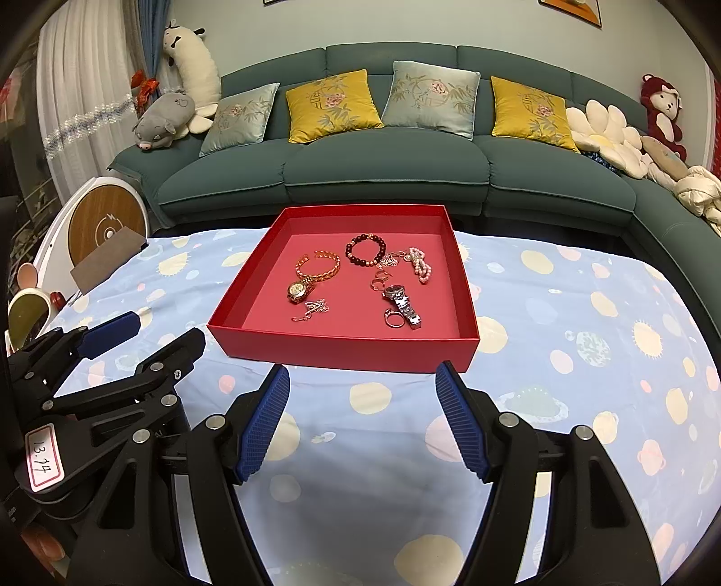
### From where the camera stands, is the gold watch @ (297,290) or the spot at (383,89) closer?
the gold watch @ (297,290)

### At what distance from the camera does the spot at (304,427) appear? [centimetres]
about 20.4 cm

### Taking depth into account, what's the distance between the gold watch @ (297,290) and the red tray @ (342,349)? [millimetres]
about 115 mm

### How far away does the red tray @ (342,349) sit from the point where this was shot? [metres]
about 0.220 m

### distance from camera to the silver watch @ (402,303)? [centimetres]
about 28.3 cm

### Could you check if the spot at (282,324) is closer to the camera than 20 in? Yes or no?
yes

